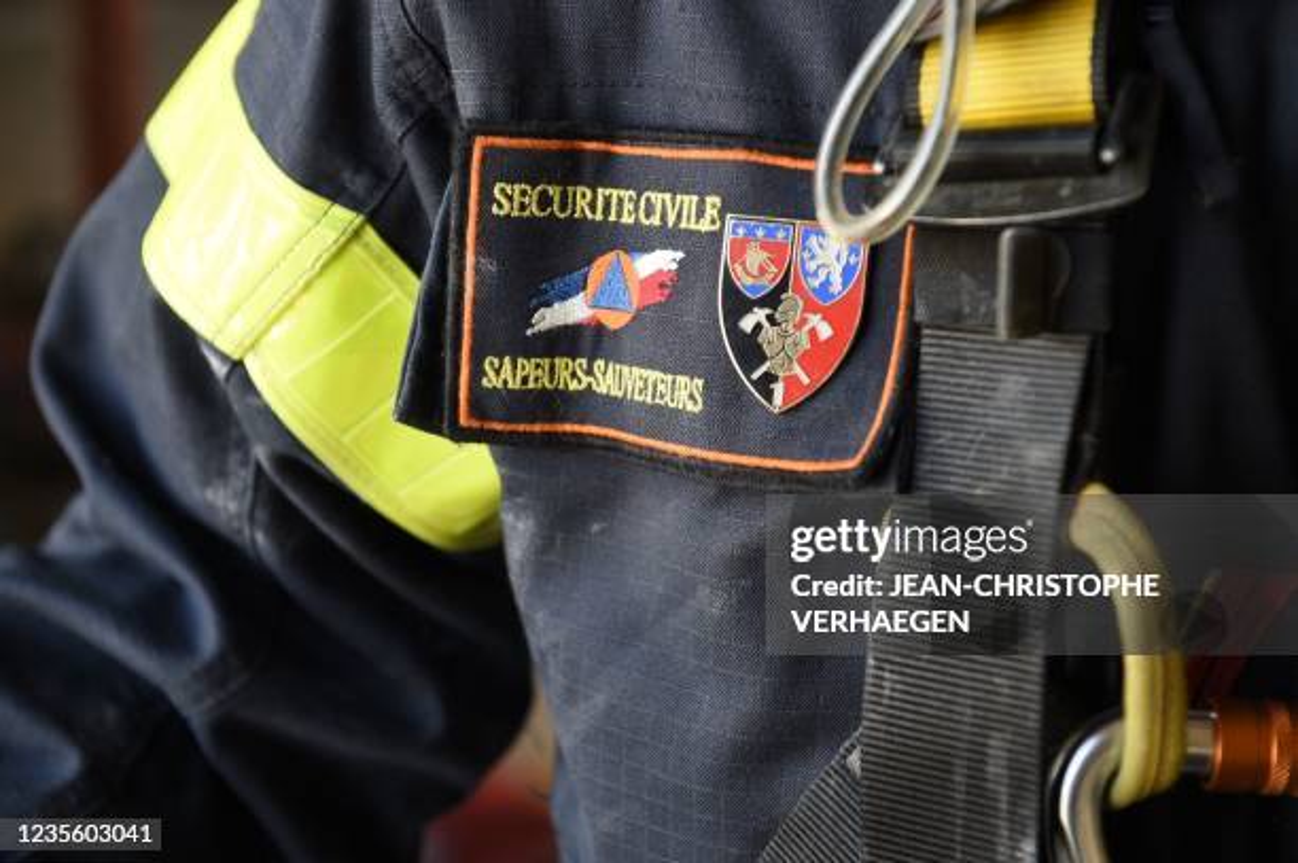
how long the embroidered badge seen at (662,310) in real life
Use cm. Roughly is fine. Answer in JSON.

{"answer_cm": 12}

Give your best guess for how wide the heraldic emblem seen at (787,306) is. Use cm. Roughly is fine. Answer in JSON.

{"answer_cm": 4}

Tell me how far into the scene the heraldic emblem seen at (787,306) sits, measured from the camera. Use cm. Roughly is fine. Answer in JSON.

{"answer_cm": 64}

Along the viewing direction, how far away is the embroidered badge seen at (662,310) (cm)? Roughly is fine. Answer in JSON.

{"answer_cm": 65}

